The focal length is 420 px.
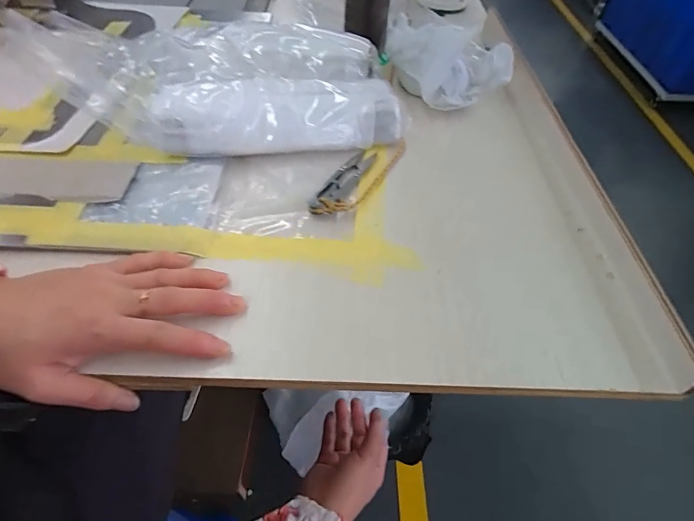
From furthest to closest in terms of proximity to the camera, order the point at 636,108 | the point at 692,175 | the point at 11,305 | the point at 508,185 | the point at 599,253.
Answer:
the point at 636,108 > the point at 692,175 > the point at 508,185 > the point at 599,253 > the point at 11,305

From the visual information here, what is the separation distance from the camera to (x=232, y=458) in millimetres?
933

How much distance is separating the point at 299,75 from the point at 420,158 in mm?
150

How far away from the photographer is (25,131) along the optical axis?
1.281 feet

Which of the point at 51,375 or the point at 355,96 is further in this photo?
the point at 355,96

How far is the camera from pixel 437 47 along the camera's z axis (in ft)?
1.403

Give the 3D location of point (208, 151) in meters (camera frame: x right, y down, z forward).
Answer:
(-0.124, -0.097, 0.375)

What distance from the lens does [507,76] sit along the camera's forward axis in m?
0.459

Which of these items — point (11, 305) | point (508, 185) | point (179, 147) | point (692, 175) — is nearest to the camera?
point (11, 305)

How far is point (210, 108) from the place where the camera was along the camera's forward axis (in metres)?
0.369

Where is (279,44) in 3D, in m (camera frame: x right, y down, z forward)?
(-0.072, -0.228, 0.444)

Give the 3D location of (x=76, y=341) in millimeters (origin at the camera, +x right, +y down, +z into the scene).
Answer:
(-153, 46, 236)

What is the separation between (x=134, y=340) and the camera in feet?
0.806

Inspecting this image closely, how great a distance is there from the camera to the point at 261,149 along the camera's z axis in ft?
1.262

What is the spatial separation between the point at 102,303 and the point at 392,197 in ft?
0.892

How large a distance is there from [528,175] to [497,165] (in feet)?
0.104

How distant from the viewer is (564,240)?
0.352 m

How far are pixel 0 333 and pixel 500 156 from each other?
42.4 cm

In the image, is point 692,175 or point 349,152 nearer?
point 349,152

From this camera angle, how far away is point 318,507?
0.347 m

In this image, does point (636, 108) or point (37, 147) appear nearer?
point (37, 147)

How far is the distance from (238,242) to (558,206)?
0.919 feet

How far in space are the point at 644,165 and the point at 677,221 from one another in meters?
0.327
